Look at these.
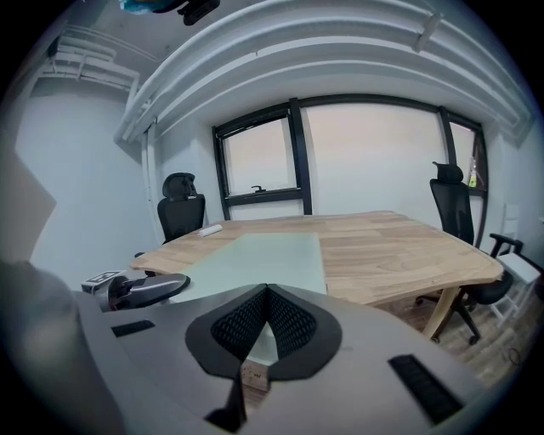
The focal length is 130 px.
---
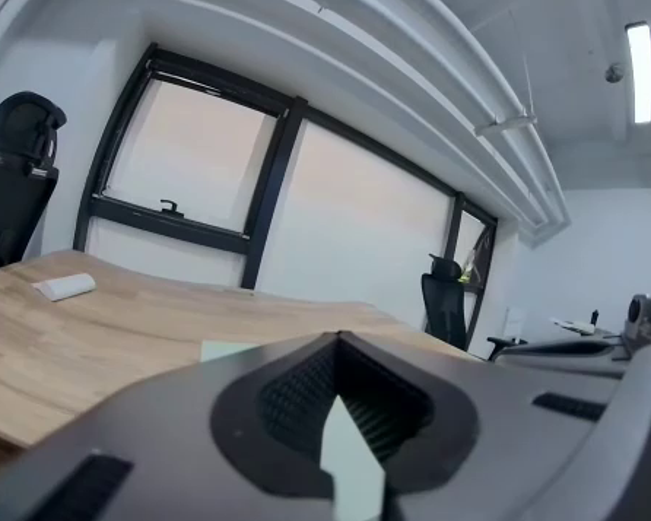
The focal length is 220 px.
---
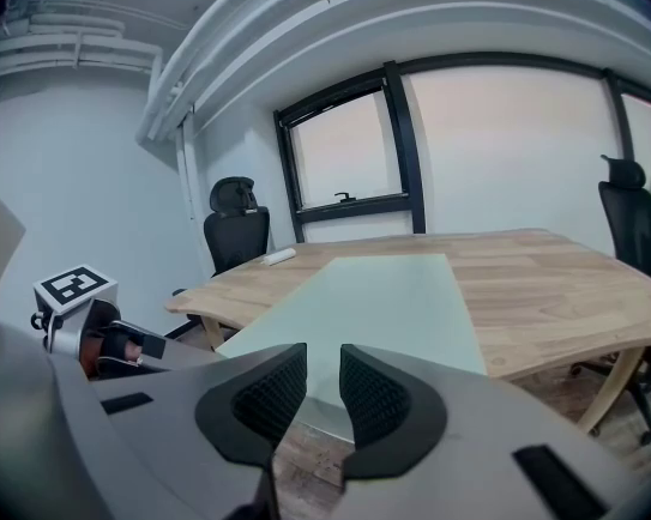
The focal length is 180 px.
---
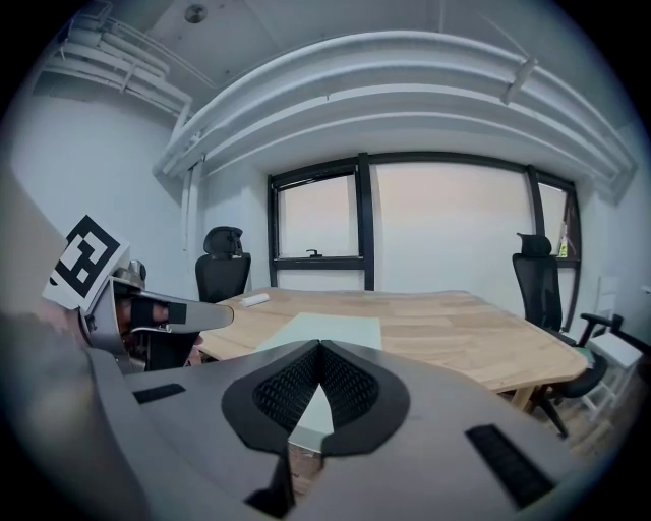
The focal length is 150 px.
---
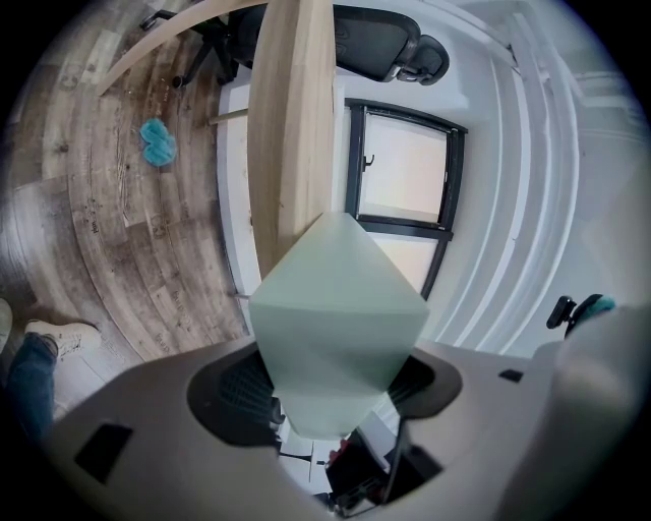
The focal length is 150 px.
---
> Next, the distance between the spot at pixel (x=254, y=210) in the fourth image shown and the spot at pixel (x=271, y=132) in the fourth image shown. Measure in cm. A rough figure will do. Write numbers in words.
sixty-five centimetres
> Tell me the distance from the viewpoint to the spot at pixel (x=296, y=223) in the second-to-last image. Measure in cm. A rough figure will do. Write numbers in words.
one hundred thirty-three centimetres
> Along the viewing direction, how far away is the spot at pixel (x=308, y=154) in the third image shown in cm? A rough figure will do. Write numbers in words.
one hundred nineteen centimetres
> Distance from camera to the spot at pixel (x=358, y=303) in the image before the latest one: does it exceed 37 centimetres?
yes
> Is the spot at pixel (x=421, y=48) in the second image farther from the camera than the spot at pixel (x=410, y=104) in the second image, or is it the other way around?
the spot at pixel (x=410, y=104) in the second image
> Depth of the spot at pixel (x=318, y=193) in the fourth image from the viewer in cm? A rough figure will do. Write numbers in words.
one hundred twenty-four centimetres
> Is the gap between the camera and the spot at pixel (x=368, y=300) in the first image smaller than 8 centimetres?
no
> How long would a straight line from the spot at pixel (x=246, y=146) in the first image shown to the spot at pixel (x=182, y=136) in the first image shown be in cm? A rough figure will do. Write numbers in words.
seventy centimetres
